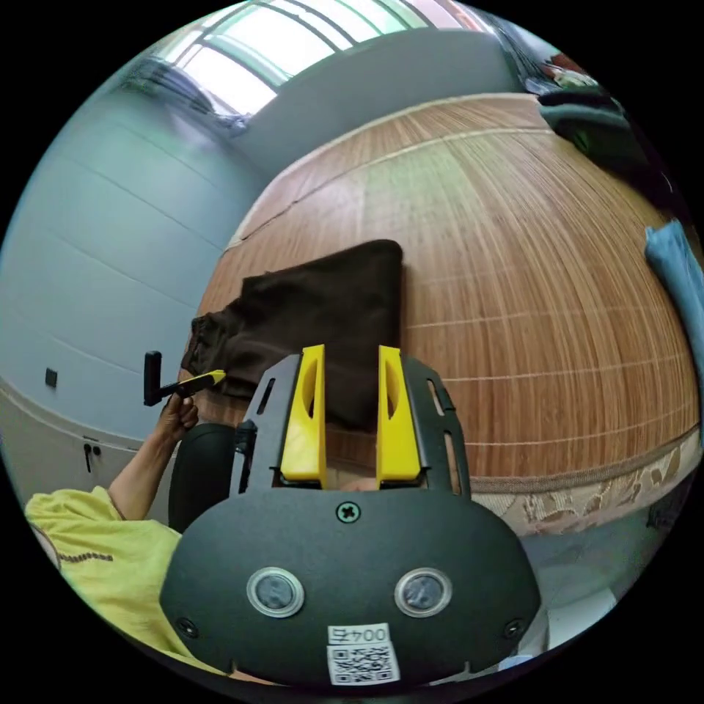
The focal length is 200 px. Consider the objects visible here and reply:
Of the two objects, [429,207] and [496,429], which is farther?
[429,207]

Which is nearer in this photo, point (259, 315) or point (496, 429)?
point (496, 429)

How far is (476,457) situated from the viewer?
0.197 meters

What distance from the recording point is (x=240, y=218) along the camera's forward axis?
167.3cm

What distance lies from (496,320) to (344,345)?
227 millimetres

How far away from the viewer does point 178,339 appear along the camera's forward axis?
1338mm

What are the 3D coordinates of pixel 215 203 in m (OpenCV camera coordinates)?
(-1.336, -1.507, 1.418)

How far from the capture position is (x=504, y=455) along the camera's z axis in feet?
0.591

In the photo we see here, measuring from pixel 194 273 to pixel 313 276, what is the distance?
171.8cm

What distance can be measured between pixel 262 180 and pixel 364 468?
297.9 cm

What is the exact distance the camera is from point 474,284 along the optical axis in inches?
10.41

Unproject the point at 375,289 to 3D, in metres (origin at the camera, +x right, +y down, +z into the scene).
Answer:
(0.037, -0.103, 0.305)

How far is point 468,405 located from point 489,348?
0.079 m

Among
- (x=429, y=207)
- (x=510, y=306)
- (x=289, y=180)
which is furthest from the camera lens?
(x=289, y=180)

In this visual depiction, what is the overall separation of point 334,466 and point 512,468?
248mm

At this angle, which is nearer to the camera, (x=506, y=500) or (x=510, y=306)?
(x=506, y=500)

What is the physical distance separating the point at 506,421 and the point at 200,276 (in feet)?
6.919

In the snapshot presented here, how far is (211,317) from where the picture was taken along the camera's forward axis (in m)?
0.662

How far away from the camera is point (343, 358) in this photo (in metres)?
0.317

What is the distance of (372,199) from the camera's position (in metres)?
0.459

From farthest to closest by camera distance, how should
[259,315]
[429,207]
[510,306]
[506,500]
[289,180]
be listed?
[289,180] → [259,315] → [429,207] → [510,306] → [506,500]

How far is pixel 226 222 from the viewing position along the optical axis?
1557 millimetres

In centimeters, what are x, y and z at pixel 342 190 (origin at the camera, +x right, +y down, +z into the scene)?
(-3.0, -56.6, 56.6)
